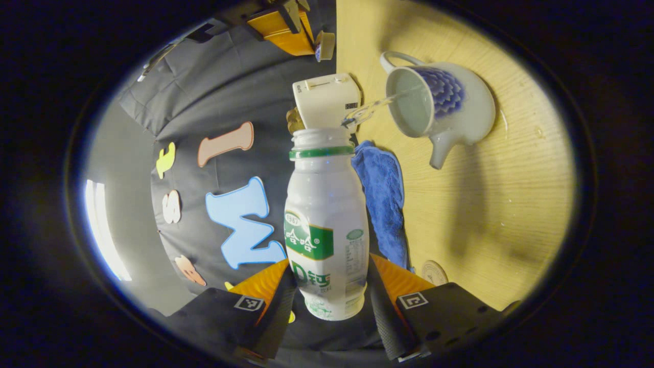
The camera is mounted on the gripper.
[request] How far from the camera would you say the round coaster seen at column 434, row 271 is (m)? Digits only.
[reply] 0.216
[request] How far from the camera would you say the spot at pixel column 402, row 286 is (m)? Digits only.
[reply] 0.077
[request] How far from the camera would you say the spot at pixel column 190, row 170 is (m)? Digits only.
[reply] 0.576
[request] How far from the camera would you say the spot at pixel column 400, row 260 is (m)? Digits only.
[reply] 0.337
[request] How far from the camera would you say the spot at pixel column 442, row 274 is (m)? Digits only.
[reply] 0.189
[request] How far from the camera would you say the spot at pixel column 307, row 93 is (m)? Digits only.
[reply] 0.320
